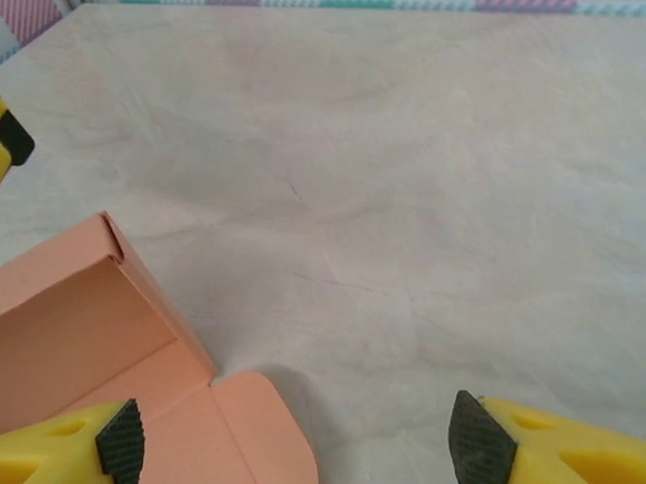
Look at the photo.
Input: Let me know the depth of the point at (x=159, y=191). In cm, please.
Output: 38.7
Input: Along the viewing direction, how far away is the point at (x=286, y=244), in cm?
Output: 32.6
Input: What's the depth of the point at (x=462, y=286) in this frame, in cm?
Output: 28.2
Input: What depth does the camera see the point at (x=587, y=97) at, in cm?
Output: 36.1
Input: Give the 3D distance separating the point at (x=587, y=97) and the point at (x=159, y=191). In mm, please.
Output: 323
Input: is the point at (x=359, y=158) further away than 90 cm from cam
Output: No
